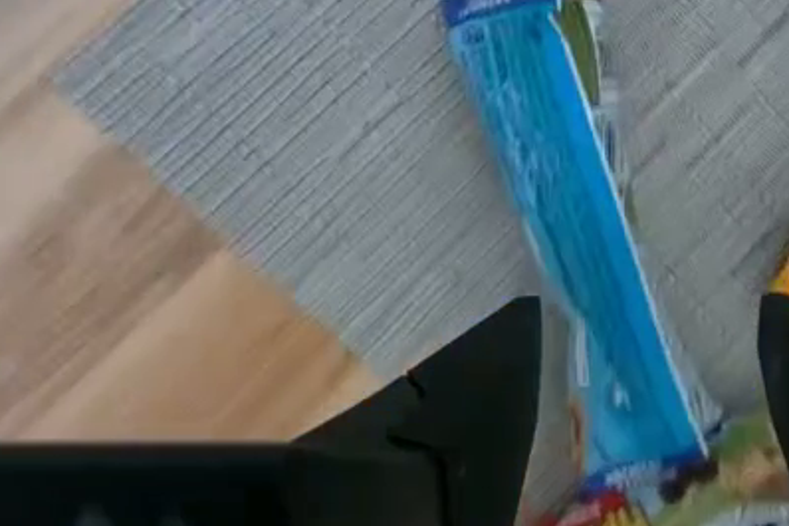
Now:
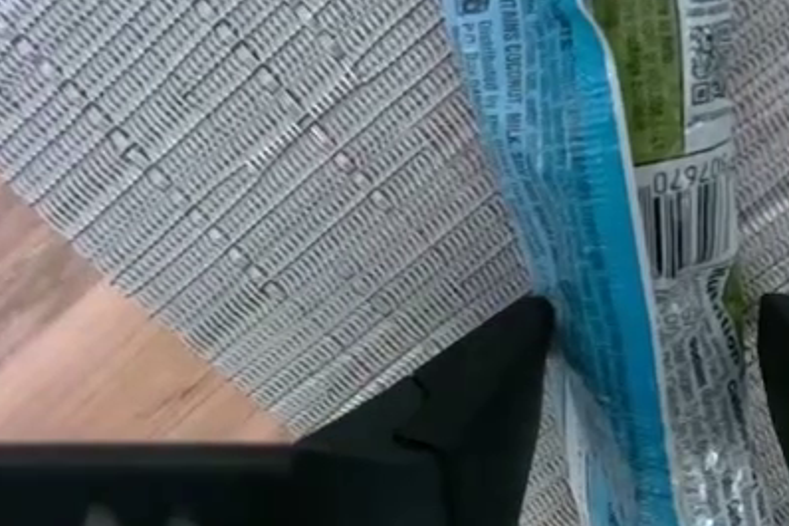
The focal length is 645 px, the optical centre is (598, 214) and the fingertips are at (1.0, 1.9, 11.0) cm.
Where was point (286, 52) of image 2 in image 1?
[354, 86]
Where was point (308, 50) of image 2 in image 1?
[368, 84]
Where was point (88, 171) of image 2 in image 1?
[220, 170]
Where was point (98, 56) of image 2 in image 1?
[235, 96]
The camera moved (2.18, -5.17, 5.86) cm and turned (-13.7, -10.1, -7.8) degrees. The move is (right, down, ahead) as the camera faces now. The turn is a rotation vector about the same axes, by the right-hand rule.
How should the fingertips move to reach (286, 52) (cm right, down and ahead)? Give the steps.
Same point in image 1: (354, 86)
Lens distortion: small
Corrected for the turn = (354, 86) rotated by (13.7, 10.1, 7.8) degrees = (493, -101)
Shift in x = 493 − 286 = 207 px
Pixels from centre = 493 − 598 = -105 px
Depth = (focal length × move right − pixels from centre × move ahead) ÷ shift = (645 × 2.18 − (-105) × 5.86) ÷ 207 = (1406.1 − (-615.3)) ÷ 207 = 2021.4 ÷ 207 = 9.8 cm
Right of the camera = (x − centre x) × depth ÷ focal length = (286 − 598) × 9.8 ÷ 645 = -4.7 cm
Down from the camera = (y − centre y) × depth ÷ focal length = (52 − 214) × 9.8 ÷ 645 = -2.5 cm
Offset = (right, down, depth) − fingertips = (-4.7, -2.5, 9.8) − (1.0, 1.9, 11.0) = (-5.7, -4.4, -1.2) cm
Between the fingers? no
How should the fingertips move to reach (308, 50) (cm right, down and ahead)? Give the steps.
Same point in image 1: (368, 84)
Lens distortion: small
Corrected for the turn = (368, 84) rotated by (13.7, 10.1, 7.8) degrees = (507, -102)
Shift in x = 507 − 308 = 199 px
Pixels from centre = 507 − 598 = -91 px
Depth = (focal length × move right − pixels from centre × move ahead) ÷ shift = (645 × 2.18 − (-91) × 5.86) ÷ 199 = (1406.1 − (-533.26)) ÷ 199 = 1939.36 ÷ 199 = 9.7 cm
Right of the camera = (x − centre x) × depth ÷ focal length = (308 − 598) × 9.7 ÷ 645 = -4.4 cm
Down from the camera = (y − centre y) × depth ÷ focal length = (50 − 214) × 9.7 ÷ 645 = -2.5 cm
Offset = (right, down, depth) − fingertips = (-4.4, -2.5, 9.7) − (1.0, 1.9, 11.0) = (-5.4, -4.4, -1.3) cm
Between the fingers? no
